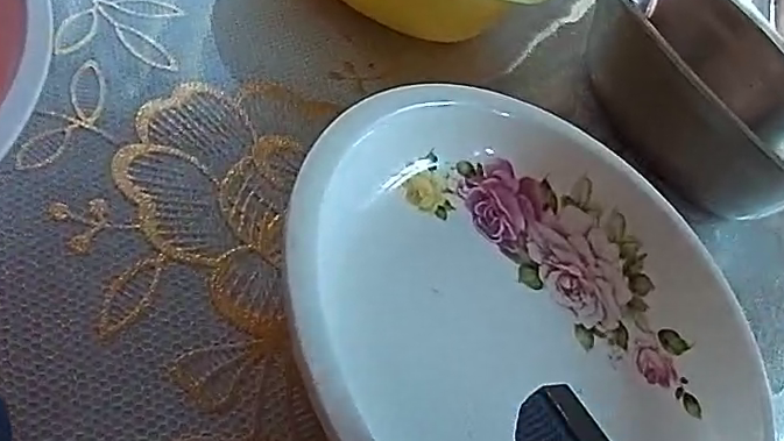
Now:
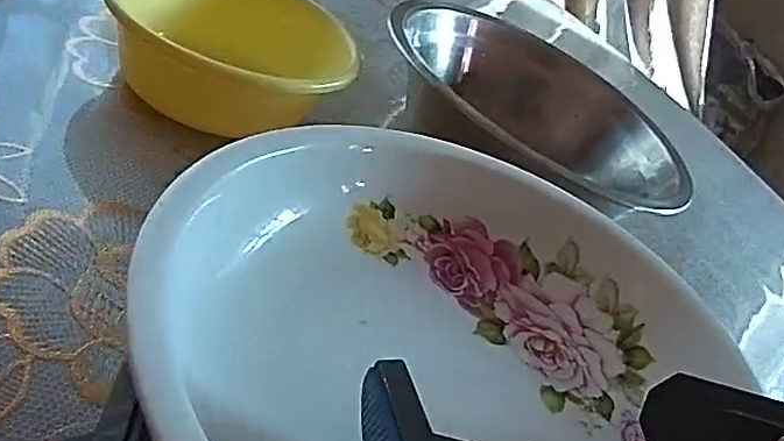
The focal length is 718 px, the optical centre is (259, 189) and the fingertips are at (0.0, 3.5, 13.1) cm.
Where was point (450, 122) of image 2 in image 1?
[643, 62]
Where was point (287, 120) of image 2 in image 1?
[470, 28]
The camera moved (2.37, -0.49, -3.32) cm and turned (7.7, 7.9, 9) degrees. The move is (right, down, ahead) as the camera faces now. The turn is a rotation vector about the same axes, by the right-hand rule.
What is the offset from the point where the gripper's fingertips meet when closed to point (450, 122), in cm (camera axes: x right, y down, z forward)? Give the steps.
Match in image 1: (643, 62)
Lens distortion: too large to triangulate
Estimated depth ~ 29.6 cm
Right of the camera ~ 8.1 cm
Down from the camera ~ -2.8 cm
Offset = (right, down, depth) - fingertips = (8.1, -2.8, 29.6) - (0.0, 3.5, 13.1) = (8.1, -6.3, 16.5) cm
If I closed now, would that point be between the fingertips? no
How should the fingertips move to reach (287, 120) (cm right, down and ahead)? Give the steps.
Match in image 1: (470, 28)
Lens distortion: too large to triangulate
Estimated depth ~ 29.0 cm
Right of the camera = (x - centre x) * depth / focal length = (287 - 259) * 29.0 / 718 = 1.1 cm
Down from the camera = (y - centre y) * depth / focal length = (120 - 189) * 29.0 / 718 = -2.8 cm
Offset = (right, down, depth) - fingertips = (1.1, -2.8, 29.0) - (0.0, 3.5, 13.1) = (1.1, -6.3, 15.9) cm
If I closed now, would that point be between the fingertips? no
